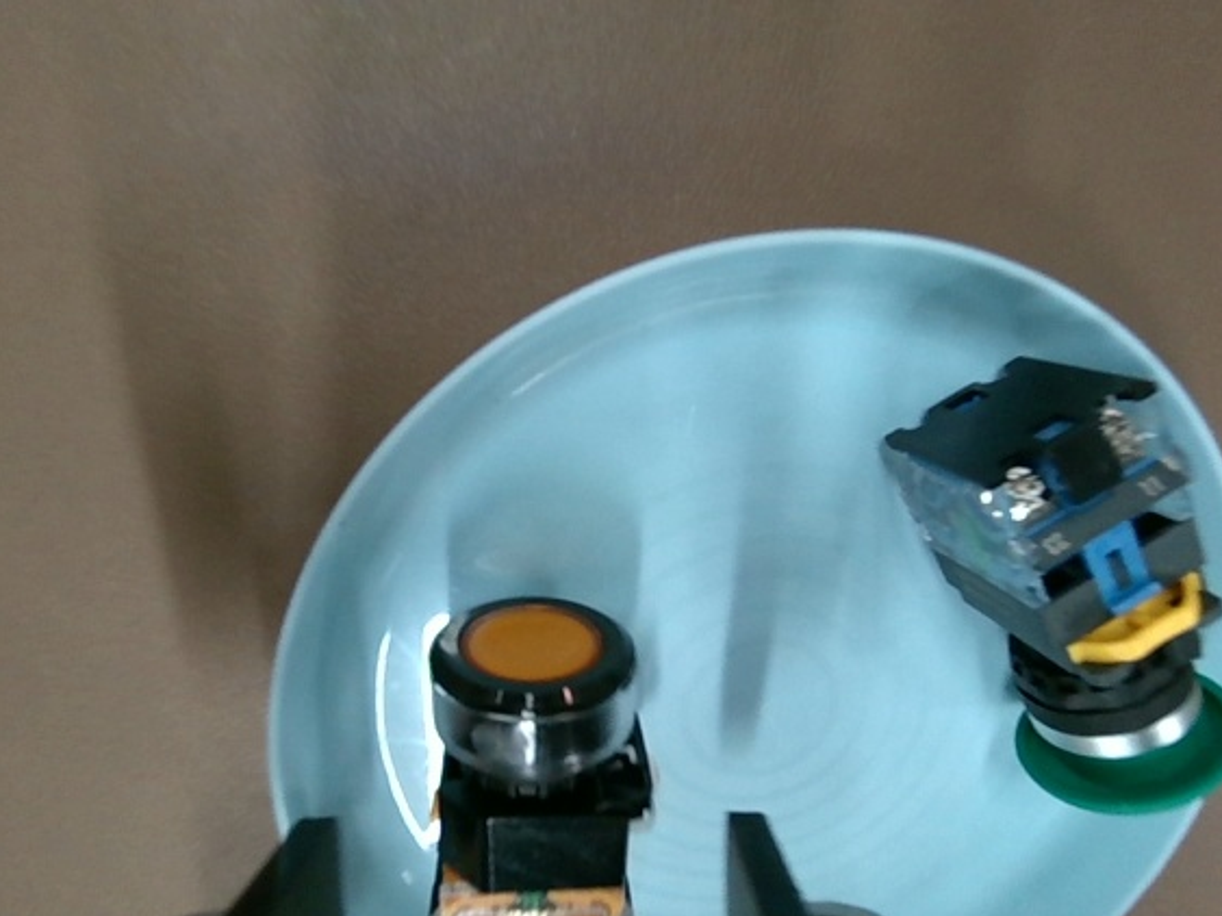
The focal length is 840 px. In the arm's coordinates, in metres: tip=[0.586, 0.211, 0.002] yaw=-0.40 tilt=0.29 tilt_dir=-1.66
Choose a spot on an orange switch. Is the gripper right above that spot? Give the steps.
Orange switch: pixel (532, 806)
Where the gripper would land: (535, 848)
Error right in the picture ≈ -0.001 m
Error up in the picture ≈ 0.027 m
Picture right, in the arm's axes = (cos(yaw), sin(yaw)) = (cos(-0.40), sin(-0.40)) = (0.921, -0.389)
Picture up, in the arm's axes = (-sin(yaw), cos(yaw)) = (0.389, 0.921)
Move = error right × picture right + error up × picture up = -0.001 × (0.921, -0.389) + 0.027 × (0.389, 0.921) = (0.010, 0.025) m
Goal = tip + move = (0.586, 0.211) + (0.010, 0.025) = (0.596, 0.236) m
Length of the move = √(0.010² + 0.025²) = 0.027 m
Lined up (within 0.02 m)? 0.027 ≥ 0.02, so no
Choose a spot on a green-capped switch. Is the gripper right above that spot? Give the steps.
Green-capped switch: pixel (1071, 574)
Where the gripper would land: (535, 848)
Error right in the picture ≈ 0.087 m
Error up in the picture ≈ 0.061 m
Picture right, in the arm's axes = (cos(yaw), sin(yaw)) = (cos(-0.40), sin(-0.40)) = (0.921, -0.389)
Picture up, in the arm's axes = (-sin(yaw), cos(yaw)) = (0.389, 0.921)
Move = error right × picture right + error up × picture up = 0.087 × (0.921, -0.389) + 0.061 × (0.389, 0.921) = (0.104, 0.022) m
Goal = tip + move = (0.586, 0.211) + (0.104, 0.022) = (0.690, 0.233) m
Length of the move = √(0.104² + 0.022²) = 0.106 m
Lined up (within 0.02 m)? 0.106 ≥ 0.02, so no
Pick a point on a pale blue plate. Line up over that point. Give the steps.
Pale blue plate: pixel (756, 391)
Where the gripper would land: (535, 848)
Error right in the picture ≈ 0.043 m
Error up in the picture ≈ 0.086 m
Picture right, in the arm's axes = (cos(yaw), sin(yaw)) = (cos(-0.40), sin(-0.40)) = (0.921, -0.389)
Picture up, in the arm's axes = (-sin(yaw), cos(yaw)) = (0.389, 0.921)
Move = error right × picture right + error up × picture up = 0.043 × (0.921, -0.389) + 0.086 × (0.389, 0.921) = (0.073, 0.062) m
Goal = tip + move = (0.586, 0.211) + (0.073, 0.062) = (0.659, 0.273) m
Length of the move = √(0.073² + 0.062²) = 0.096 m
Already lined up (within 0.02 m)? 0.096 ≥ 0.02, so no
